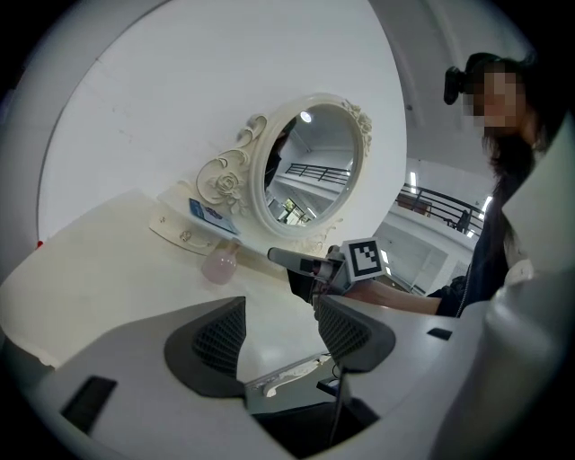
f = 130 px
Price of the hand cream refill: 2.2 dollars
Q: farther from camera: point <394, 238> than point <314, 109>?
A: yes
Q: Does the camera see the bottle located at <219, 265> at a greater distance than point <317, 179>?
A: no
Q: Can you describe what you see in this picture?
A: A white vanity table with an ornate oval mirror holds a small pinkish container and a blue item, while a person at the right reaches in with a hand-held device and gripper jaws show in the foreground.
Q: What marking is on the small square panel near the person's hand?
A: A black-and-white square-grid marker
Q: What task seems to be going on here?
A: Handling items on a vanity table
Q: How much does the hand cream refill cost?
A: The hand cream refill costs 2.2 dollars.
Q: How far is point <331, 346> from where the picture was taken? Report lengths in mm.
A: approximately 73 mm
